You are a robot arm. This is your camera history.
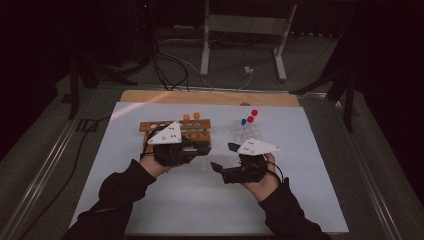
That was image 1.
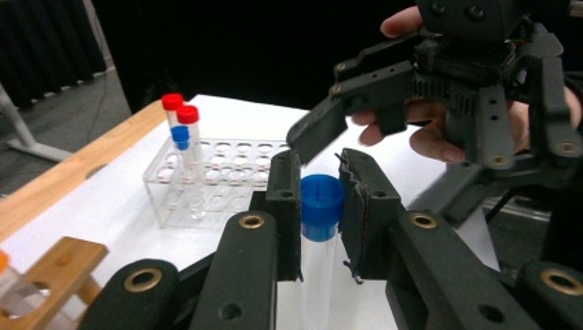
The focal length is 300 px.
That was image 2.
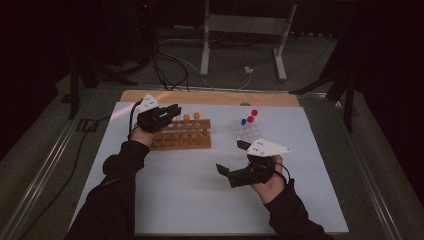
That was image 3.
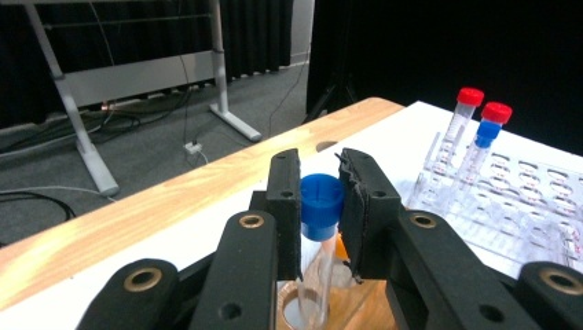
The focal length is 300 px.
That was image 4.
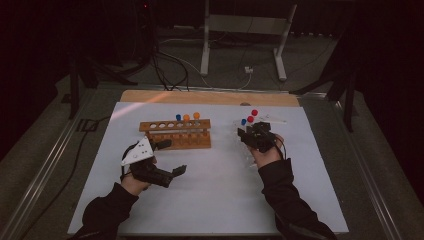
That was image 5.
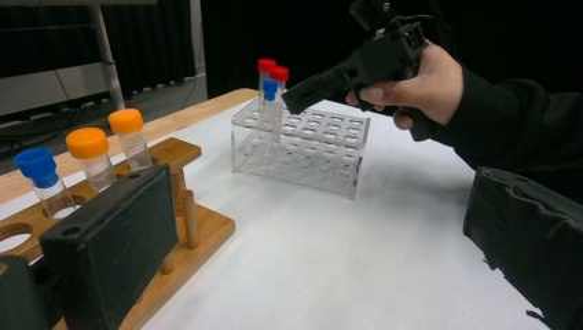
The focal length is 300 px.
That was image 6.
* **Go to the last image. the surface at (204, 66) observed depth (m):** 2.743
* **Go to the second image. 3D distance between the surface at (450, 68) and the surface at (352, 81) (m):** 0.054
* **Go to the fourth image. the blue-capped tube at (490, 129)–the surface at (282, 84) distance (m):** 2.220
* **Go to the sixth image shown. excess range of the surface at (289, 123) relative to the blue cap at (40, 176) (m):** 0.188
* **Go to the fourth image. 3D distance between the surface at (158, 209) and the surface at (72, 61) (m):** 1.636
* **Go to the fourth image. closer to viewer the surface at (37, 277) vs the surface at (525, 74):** surface at (37, 277)
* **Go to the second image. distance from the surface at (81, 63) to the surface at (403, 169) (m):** 2.456
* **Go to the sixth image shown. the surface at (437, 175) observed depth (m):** 0.408
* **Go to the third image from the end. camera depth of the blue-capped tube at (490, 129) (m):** 0.246
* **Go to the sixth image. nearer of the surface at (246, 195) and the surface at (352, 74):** surface at (352, 74)
